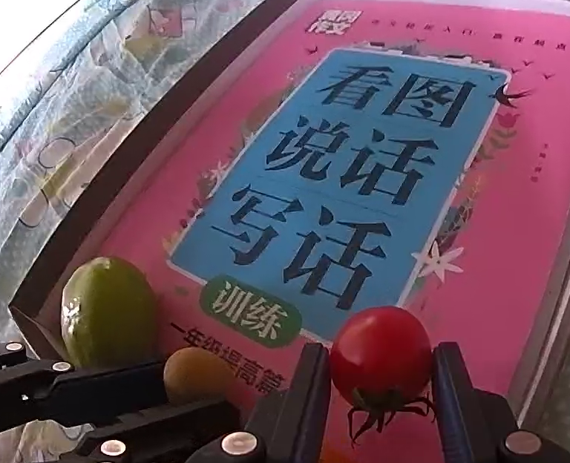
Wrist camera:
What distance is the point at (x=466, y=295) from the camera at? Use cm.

15.1 cm

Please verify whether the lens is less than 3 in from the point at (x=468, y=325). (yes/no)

No

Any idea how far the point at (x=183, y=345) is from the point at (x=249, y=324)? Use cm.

3.1 cm

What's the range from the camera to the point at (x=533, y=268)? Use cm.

14.6 cm

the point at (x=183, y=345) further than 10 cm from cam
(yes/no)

Yes

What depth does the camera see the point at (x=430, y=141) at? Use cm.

19.7 cm

